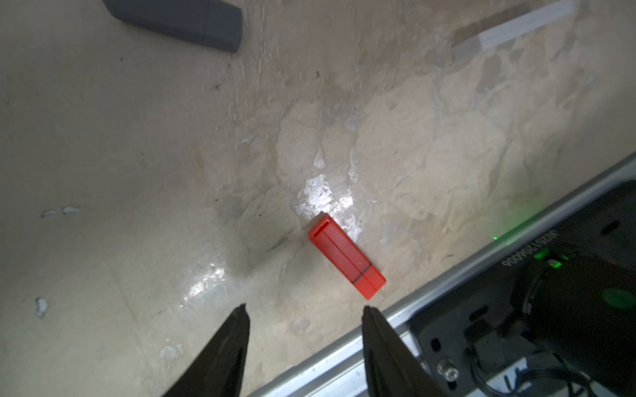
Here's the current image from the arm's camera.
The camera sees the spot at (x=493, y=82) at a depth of 5.2 in.
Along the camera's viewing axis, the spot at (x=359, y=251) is 5.2 in out.
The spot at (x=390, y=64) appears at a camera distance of 4.7 in.
